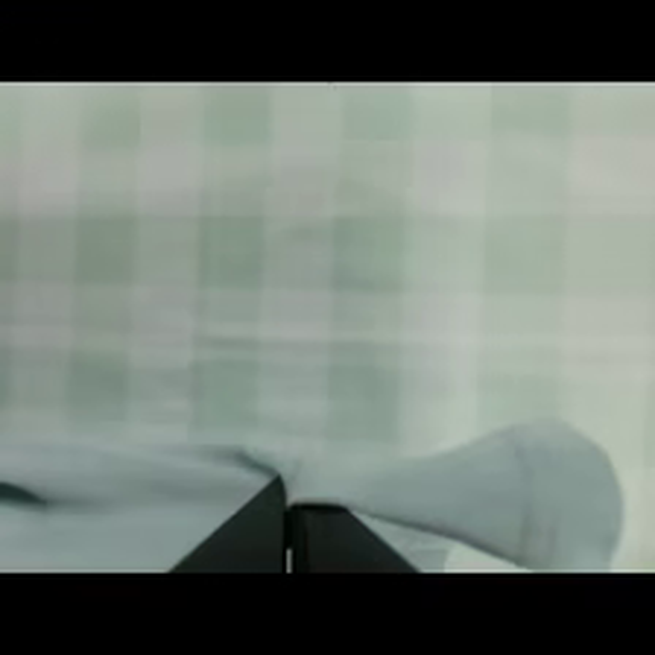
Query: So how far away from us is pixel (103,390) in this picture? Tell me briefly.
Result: 41.1 cm or so.
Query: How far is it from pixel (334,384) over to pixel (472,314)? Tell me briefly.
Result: Around 8.4 cm.
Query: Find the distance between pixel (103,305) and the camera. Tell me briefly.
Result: Somewhere near 40.9 cm.
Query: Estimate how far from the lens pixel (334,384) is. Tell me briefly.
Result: About 37.8 cm from the camera.
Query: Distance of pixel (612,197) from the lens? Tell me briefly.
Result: 34.8 cm or so.
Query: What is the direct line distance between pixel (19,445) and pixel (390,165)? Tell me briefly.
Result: Around 28.1 cm.
